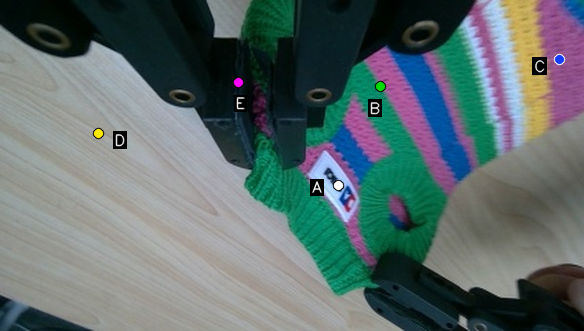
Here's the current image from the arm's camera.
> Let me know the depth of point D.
Its depth is about 170 millimetres.
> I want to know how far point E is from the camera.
I'd say 76 millimetres.
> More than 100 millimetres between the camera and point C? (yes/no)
yes
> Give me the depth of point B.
I'd say 162 millimetres.
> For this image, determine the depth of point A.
Its depth is about 151 millimetres.
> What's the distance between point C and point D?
Around 259 millimetres, point to point.
